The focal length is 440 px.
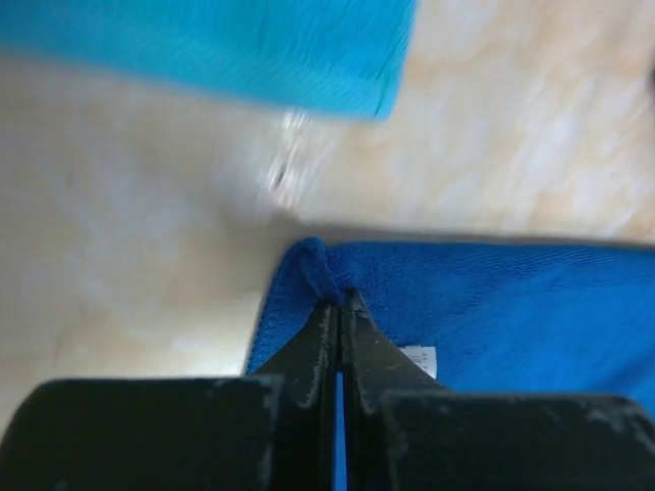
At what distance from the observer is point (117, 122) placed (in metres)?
0.104

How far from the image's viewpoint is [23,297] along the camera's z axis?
113 millimetres

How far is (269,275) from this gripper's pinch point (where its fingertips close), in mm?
26

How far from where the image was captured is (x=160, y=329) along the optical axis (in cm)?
13.5

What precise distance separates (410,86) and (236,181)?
6.0cm

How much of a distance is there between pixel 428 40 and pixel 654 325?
0.275 meters

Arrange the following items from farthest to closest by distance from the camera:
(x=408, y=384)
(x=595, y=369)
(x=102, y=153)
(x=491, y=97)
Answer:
(x=595, y=369)
(x=491, y=97)
(x=102, y=153)
(x=408, y=384)

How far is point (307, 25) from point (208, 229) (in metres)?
0.060

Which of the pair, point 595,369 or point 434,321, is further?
point 595,369

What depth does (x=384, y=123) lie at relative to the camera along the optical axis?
0.135 m

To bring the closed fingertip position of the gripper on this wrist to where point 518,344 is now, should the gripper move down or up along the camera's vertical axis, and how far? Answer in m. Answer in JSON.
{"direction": "down", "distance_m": 0.032}

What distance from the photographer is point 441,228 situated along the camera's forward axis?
6.60 inches

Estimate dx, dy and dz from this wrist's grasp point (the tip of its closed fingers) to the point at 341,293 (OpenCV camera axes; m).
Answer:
(0.000, -0.003, 0.001)

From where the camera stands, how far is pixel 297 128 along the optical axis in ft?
0.407

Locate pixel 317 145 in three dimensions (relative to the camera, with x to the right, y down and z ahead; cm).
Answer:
(-0.3, -2.9, 12.9)

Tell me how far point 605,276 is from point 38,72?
257 mm

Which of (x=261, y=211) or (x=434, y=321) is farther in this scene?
(x=434, y=321)

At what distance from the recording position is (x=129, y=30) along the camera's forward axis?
0.094m

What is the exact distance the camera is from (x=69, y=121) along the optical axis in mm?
100

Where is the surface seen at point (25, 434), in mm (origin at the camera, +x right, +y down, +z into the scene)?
(-22, 14, 32)

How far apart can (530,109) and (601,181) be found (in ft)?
0.226

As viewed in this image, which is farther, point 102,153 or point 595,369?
point 595,369

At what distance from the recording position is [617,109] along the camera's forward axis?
0.181 meters

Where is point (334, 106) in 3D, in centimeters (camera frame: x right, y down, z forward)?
(0.2, -3.9, 12.4)

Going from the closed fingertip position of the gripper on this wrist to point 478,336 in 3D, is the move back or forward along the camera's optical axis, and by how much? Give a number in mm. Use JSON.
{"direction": "forward", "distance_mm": 58}

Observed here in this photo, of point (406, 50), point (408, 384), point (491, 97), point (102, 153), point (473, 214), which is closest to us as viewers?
point (408, 384)

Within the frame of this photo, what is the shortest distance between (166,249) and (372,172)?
0.066 m
